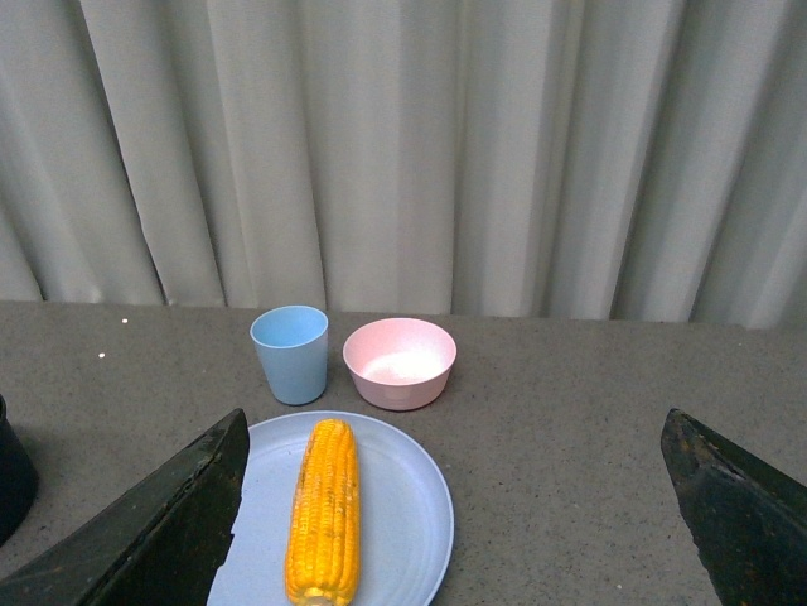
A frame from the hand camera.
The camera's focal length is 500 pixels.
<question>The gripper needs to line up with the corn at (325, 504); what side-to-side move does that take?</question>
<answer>6.5 centimeters left</answer>
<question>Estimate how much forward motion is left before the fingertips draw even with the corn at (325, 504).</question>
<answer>16.6 centimeters</answer>
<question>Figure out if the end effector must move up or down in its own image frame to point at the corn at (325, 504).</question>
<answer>down</answer>
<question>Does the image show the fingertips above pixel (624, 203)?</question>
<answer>no</answer>
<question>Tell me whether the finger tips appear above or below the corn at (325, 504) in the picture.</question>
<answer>above</answer>
